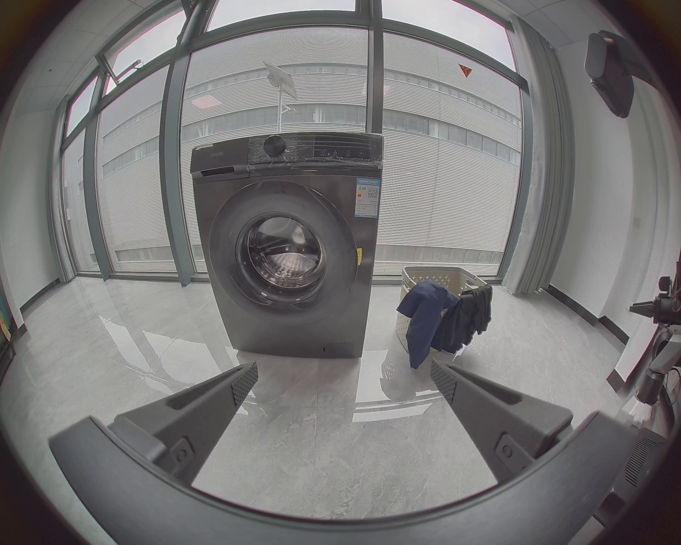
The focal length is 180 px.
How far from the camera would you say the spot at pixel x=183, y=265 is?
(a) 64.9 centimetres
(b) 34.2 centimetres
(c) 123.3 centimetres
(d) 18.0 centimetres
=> c
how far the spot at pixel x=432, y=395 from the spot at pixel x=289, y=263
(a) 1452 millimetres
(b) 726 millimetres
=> b
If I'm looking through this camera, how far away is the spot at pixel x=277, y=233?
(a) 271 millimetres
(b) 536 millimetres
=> b
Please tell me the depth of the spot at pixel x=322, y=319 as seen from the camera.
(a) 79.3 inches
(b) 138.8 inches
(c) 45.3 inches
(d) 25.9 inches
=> d
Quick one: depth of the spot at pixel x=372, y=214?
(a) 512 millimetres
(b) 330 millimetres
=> a
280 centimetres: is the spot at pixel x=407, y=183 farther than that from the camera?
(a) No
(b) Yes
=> a
